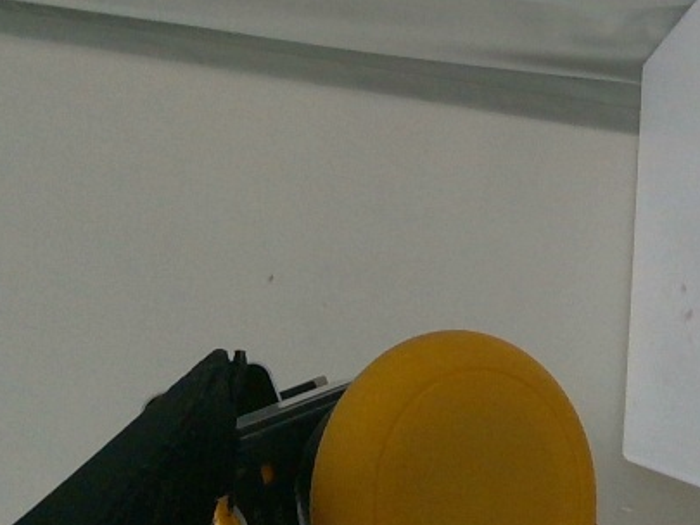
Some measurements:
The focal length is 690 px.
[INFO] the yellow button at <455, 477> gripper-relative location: left: 0.5 cm, then down: 0.1 cm, then back: 2.0 cm
